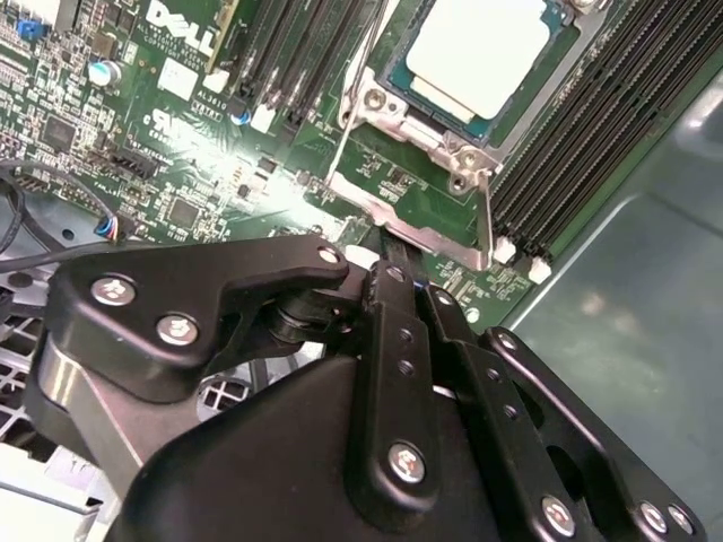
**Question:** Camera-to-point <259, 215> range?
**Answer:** 207 millimetres.

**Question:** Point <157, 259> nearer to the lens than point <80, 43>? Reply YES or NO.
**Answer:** YES.

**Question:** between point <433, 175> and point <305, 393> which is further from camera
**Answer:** Point <433, 175>.

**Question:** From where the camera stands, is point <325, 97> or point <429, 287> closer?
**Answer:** Point <429, 287>.

